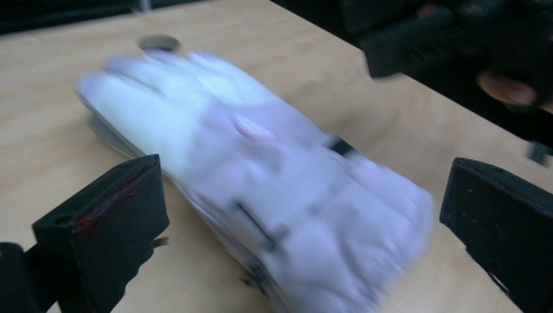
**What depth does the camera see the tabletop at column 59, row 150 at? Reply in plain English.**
The camera is 0.225 meters from the tabletop at column 59, row 150.

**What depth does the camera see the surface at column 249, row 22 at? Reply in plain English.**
The camera is 0.440 meters from the surface at column 249, row 22.

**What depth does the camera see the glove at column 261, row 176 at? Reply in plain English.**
The camera is 0.161 meters from the glove at column 261, row 176.

